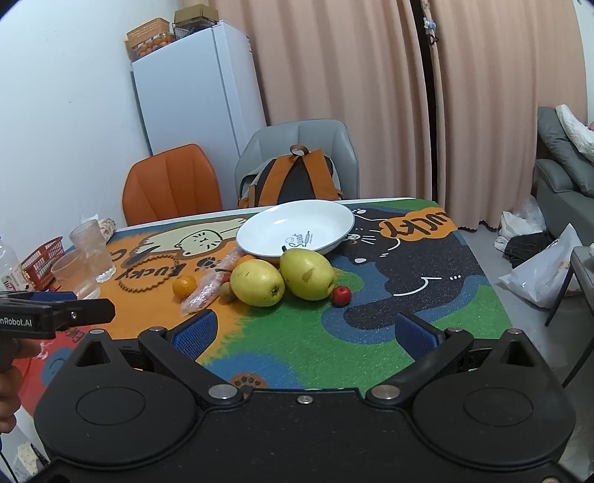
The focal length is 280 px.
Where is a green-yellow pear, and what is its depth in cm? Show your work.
Position in the image: (308, 274)
Opposite edges: (280, 270), (335, 278)
Apparent size = √((335 - 280)² + (278 - 270)²) = 56 px
Real size ≈ 7.0 cm
Distance from the camera = focal length · real size / apparent size = 280 · 7.0 / 56 = 35.0 cm
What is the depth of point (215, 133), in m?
1.167
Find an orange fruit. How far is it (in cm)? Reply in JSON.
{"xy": [184, 284], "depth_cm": 38.7}
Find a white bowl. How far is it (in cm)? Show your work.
Position in the image: (316, 225)
Opposite edges: (236, 238), (354, 221)
Apparent size = √((354 - 236)² + (238 - 221)²) = 119 px
Real size ≈ 20.4 cm
Distance from the camera = focal length · real size / apparent size = 280 · 20.4 / 119 = 48.0 cm
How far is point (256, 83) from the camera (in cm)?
140.6
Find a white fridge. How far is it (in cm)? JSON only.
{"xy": [196, 86], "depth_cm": 105.1}
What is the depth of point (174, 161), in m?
1.158
